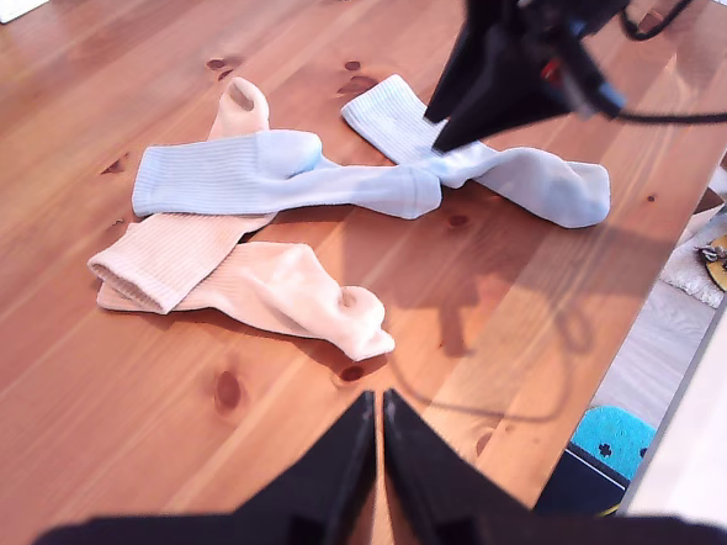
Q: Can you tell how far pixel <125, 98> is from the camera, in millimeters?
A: 508 millimeters
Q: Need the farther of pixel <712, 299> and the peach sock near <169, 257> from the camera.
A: pixel <712, 299>
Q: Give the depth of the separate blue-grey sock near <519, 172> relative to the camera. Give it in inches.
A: 17 inches
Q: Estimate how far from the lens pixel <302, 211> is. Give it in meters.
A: 0.45 meters
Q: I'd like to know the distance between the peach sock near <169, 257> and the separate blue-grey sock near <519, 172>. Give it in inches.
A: 11 inches
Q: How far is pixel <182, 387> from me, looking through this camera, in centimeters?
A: 37 centimeters
